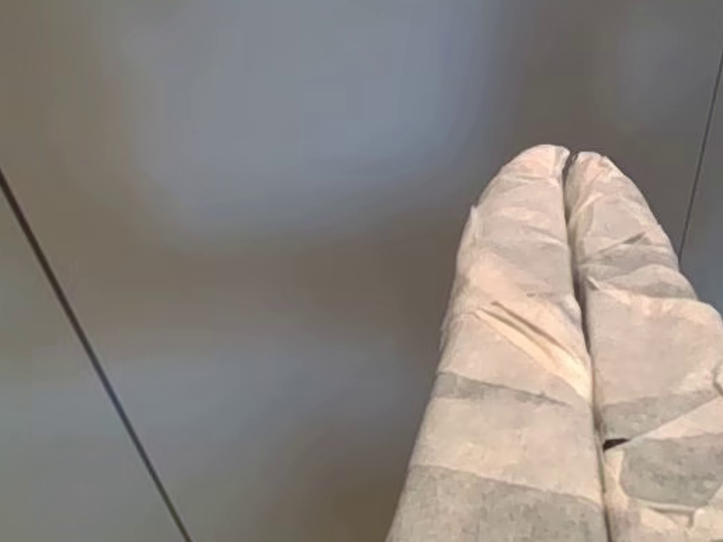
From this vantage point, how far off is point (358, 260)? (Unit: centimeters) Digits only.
65.6
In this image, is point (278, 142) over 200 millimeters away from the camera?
yes
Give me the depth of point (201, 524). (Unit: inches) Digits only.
34.4
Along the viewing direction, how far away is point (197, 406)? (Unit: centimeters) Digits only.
73.9
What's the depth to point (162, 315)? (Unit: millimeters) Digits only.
652
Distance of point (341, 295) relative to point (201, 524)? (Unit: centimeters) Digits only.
31.6
